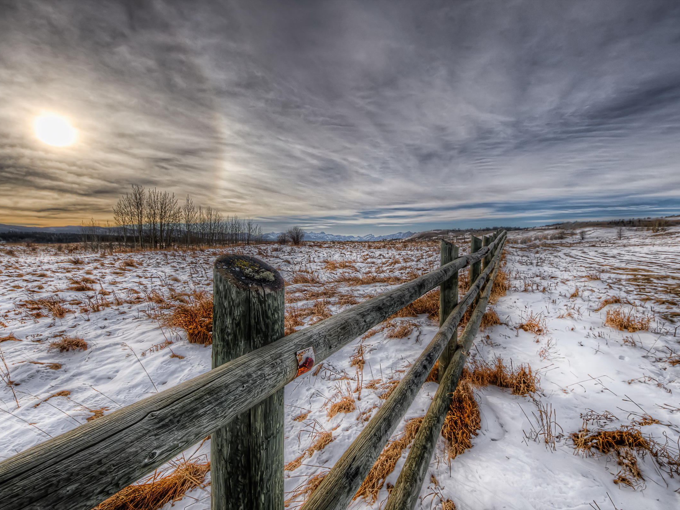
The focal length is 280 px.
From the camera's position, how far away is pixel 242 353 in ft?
3.55

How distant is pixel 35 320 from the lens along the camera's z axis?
212 inches

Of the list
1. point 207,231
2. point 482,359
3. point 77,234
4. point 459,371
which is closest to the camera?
point 459,371

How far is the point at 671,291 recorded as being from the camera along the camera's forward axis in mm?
6316

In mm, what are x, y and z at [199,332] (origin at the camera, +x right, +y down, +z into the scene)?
(-2407, 1340, 4687)

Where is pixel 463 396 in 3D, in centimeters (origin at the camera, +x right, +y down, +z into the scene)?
(122, 143, 289)

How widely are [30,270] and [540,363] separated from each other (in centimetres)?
1752

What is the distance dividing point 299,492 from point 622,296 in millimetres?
7211

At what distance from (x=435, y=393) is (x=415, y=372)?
97cm

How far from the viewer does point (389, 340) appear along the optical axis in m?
4.56

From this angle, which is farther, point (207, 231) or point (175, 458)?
point (207, 231)

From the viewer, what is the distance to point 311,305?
660 cm

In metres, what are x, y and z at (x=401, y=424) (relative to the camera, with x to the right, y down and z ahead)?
(0.59, 1.65, 2.76)

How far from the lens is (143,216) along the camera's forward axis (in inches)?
1390

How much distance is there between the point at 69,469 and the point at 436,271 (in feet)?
8.14

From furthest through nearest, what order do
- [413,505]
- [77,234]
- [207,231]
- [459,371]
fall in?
1. [77,234]
2. [207,231]
3. [459,371]
4. [413,505]

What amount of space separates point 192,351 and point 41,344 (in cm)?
249

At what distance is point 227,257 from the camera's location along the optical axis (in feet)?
4.08

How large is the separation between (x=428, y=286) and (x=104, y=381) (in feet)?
13.9

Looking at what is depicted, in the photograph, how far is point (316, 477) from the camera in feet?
7.31

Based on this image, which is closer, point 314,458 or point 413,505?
point 413,505

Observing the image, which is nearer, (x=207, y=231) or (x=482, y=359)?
(x=482, y=359)

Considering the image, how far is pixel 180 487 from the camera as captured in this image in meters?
2.18
